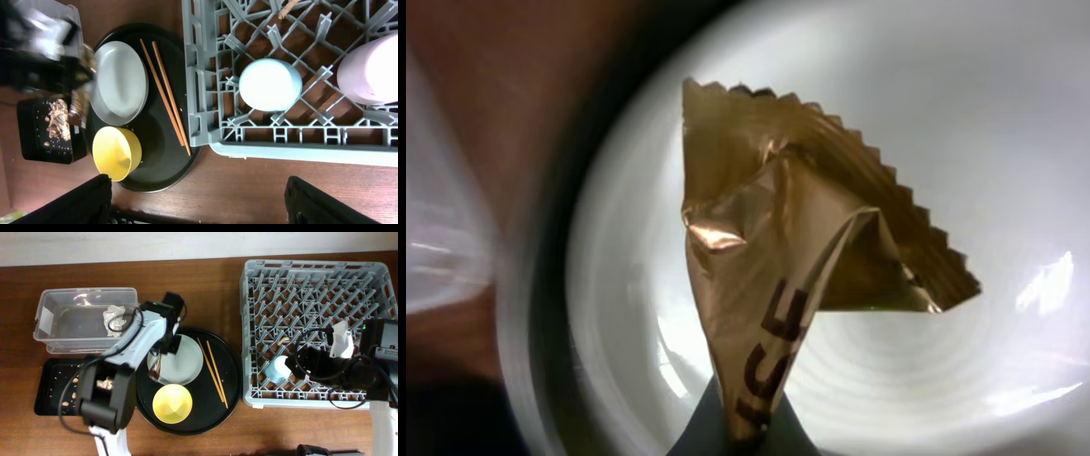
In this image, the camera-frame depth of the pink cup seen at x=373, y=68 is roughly 17.9 centimetres.
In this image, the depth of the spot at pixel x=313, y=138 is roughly 29.6 centimetres.
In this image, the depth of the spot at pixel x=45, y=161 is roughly 59.5 centimetres.
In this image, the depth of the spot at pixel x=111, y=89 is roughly 48.1 centimetres.
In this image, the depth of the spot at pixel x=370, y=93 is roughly 19.7 centimetres.
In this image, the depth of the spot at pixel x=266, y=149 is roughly 30.3 centimetres.
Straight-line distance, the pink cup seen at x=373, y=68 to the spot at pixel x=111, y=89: 47.2 centimetres.
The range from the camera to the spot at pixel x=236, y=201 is 36.4 centimetres.
